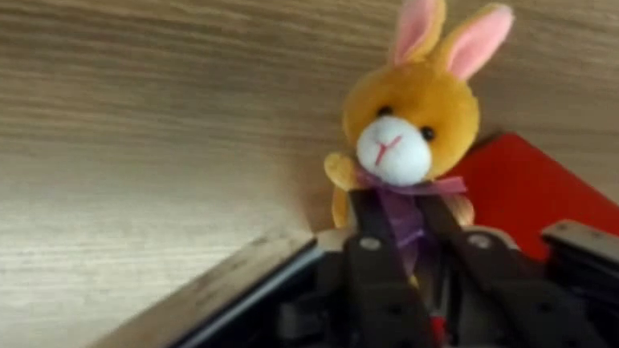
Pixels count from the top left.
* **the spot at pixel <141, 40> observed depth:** 8.9 inches
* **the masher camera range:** No masher in view
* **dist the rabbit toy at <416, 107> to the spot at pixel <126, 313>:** 8.3 inches
